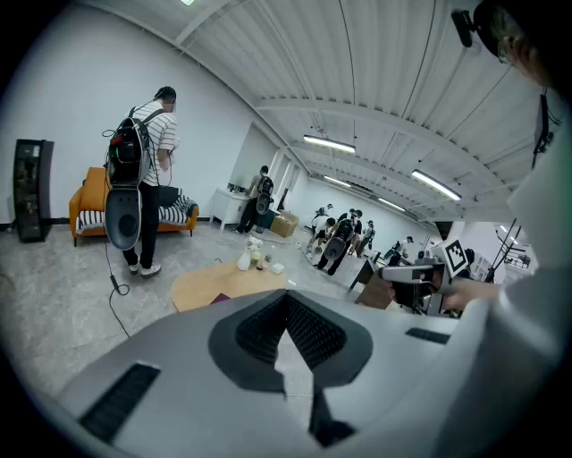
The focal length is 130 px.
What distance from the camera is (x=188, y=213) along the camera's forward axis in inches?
71.31

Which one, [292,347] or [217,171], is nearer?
[292,347]

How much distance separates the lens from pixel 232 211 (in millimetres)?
2762

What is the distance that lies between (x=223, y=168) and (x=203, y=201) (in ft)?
2.740

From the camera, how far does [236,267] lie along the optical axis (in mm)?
1072

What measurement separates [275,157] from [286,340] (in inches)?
180.27

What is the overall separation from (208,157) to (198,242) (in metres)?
1.612

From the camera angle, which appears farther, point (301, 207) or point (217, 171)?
point (301, 207)

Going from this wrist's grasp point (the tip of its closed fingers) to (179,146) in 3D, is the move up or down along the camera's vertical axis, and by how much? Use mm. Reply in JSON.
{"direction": "up", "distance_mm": 1360}

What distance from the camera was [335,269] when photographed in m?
2.704

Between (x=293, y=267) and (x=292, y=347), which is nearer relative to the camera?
(x=292, y=347)

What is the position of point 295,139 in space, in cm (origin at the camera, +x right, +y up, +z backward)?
(30.5, 274.5, -376.5)

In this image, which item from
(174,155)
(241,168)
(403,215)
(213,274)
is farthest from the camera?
(403,215)

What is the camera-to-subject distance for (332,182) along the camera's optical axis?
5025 mm

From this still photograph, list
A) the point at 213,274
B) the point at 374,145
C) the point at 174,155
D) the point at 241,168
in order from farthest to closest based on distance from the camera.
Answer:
the point at 241,168 > the point at 374,145 > the point at 174,155 > the point at 213,274

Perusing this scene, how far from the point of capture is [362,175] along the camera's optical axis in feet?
14.201

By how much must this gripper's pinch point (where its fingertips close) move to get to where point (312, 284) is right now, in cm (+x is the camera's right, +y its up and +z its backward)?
(44.8, -93.3, -206.0)

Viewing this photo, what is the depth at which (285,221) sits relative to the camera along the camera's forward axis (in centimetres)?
393.9

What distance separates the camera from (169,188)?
5.850 ft

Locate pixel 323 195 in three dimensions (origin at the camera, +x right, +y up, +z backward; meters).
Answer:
(1.479, 1.250, -5.139)

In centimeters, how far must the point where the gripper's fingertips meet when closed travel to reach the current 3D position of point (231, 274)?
101.2

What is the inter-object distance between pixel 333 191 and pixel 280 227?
2684mm

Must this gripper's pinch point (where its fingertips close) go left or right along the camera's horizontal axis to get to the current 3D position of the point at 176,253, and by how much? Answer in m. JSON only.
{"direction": "left", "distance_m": 1.425}

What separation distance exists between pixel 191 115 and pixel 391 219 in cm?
648.8

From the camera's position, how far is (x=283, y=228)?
3.965 meters

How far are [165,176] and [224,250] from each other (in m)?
1.569

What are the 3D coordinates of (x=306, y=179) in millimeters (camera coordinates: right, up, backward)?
(838, 1953, -5303)
